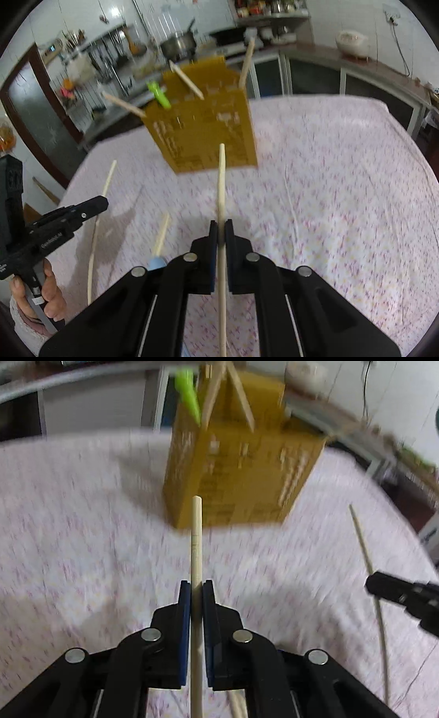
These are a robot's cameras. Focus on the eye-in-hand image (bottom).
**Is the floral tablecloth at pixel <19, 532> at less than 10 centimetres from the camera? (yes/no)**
No.

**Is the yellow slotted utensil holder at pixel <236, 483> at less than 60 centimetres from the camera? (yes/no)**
Yes.

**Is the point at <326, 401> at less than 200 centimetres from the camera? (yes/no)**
Yes.

